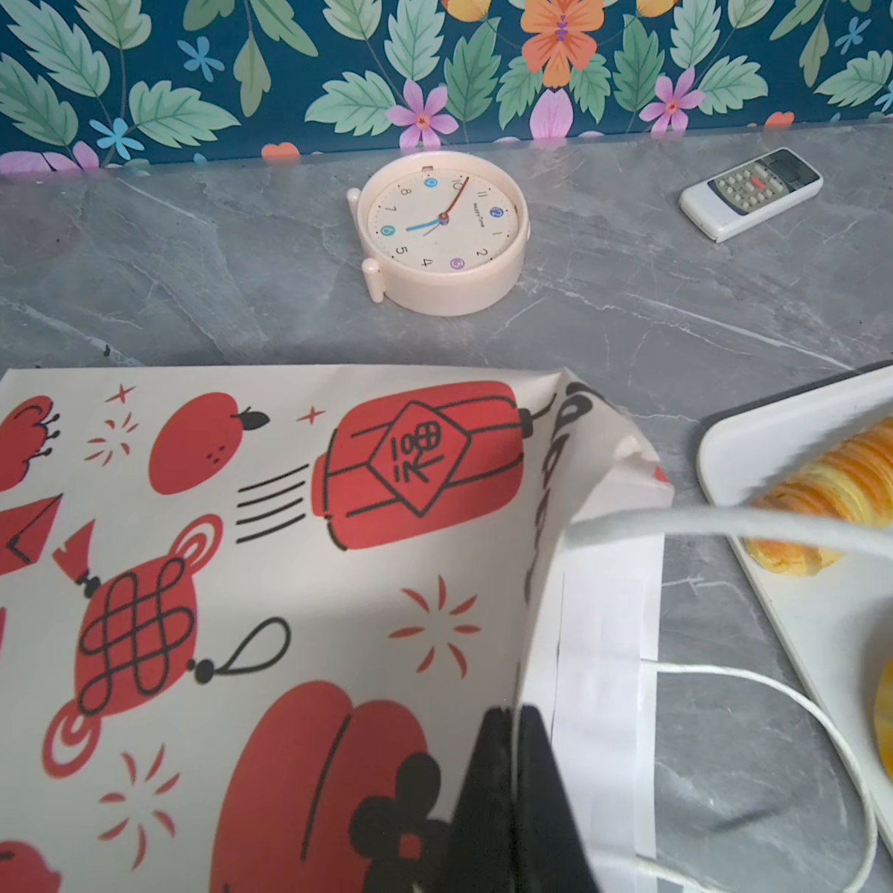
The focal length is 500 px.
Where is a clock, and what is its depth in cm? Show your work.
Position in the image: (437, 209)
Edge pixels: (364, 249), (527, 215)
Size in pixels = √((527 - 364)² + (249 - 215)²) = 167 px
Real size ≈ 12.2 cm
Depth = focal length · real size / size in pixels = 500 · 12.2 / 167 = 36.5 cm
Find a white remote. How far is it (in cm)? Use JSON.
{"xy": [731, 202], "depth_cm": 41.9}
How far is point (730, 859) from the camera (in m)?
0.235
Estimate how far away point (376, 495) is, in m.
0.195
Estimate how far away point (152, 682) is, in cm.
18.0
